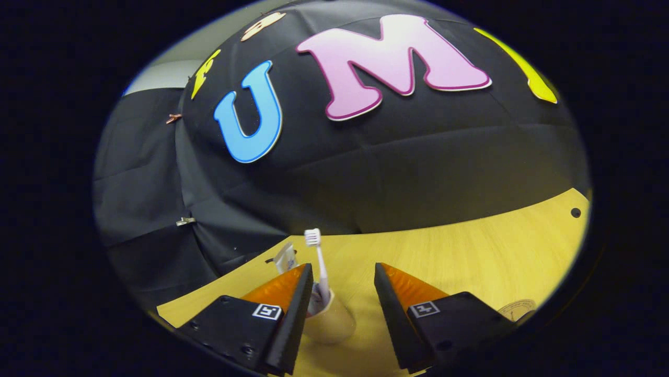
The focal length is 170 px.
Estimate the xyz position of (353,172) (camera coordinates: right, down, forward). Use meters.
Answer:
(0.041, -0.053, 0.371)

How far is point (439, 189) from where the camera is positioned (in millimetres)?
301

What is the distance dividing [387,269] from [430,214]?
273mm

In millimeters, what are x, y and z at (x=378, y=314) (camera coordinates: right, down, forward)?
(58, 187, 166)

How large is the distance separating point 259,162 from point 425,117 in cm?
45.9

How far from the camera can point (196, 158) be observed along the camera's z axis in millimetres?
579

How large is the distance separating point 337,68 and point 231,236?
775 mm

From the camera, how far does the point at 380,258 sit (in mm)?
303

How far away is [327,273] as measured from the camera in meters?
0.308

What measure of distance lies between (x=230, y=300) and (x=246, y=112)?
515mm

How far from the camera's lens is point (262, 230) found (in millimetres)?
608

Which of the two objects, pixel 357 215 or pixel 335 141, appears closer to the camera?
pixel 335 141

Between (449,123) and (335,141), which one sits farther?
(335,141)

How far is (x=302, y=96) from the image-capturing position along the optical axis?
32.5cm

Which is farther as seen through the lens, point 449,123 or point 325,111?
point 325,111

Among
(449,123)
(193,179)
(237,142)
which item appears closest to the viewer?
(449,123)

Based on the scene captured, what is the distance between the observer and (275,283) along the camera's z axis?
0.111 m

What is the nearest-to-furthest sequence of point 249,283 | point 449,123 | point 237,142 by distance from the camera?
point 449,123, point 249,283, point 237,142

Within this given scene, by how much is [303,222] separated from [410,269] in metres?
0.363

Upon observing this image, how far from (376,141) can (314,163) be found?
0.161 m

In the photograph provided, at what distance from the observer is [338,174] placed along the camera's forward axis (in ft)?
1.277

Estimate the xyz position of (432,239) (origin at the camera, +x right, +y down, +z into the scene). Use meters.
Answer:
(0.202, 0.108, 0.295)

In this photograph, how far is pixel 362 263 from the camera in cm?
31.0
